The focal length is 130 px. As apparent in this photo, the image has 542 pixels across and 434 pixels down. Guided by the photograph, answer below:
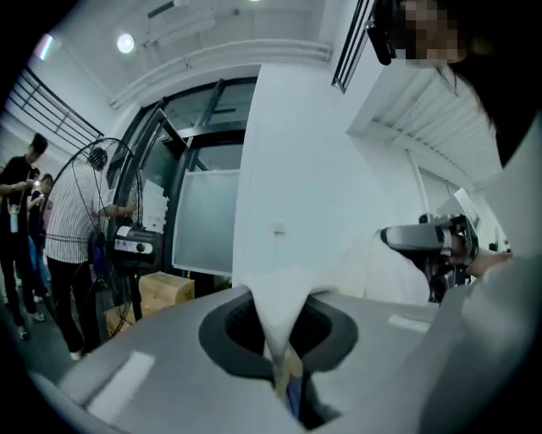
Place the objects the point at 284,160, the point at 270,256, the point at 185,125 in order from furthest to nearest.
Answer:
the point at 185,125 → the point at 284,160 → the point at 270,256

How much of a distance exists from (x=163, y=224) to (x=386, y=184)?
262.9 centimetres

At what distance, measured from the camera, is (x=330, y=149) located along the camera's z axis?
1.145 m

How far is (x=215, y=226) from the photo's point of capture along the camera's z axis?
135.9cm

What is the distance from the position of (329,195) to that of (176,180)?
1.801 m

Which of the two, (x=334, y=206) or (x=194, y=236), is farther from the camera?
(x=194, y=236)

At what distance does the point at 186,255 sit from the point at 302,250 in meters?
1.310

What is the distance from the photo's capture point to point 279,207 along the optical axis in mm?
1053

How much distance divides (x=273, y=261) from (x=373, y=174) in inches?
52.87

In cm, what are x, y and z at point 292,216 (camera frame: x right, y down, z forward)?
(16.0, -2.2, 103.8)

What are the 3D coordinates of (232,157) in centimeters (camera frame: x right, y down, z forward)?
(-54.9, -83.8, 157.7)

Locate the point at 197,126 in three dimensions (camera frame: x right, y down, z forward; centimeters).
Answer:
(-113.3, -139.4, 150.3)

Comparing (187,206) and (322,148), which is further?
(187,206)

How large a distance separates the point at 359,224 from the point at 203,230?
1610 mm

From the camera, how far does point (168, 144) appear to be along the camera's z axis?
4.894 feet

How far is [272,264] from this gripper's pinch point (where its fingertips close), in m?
0.917

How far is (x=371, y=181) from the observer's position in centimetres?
108.8

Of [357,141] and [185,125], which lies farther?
[185,125]

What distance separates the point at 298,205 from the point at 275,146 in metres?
0.643

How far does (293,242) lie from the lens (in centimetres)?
100.3

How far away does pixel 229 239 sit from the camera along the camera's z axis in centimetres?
132.5

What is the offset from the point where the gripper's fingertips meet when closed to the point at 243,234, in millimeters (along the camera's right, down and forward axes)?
(-245, 67, 887)

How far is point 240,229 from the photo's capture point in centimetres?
100.3

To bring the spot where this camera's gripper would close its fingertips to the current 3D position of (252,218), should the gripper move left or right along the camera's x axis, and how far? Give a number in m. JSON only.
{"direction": "left", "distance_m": 0.176}

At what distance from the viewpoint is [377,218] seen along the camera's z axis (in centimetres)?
102.2

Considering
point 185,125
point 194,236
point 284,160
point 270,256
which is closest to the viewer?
point 270,256

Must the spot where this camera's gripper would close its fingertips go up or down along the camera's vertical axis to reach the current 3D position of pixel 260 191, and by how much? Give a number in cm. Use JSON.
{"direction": "up", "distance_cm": 28.9}
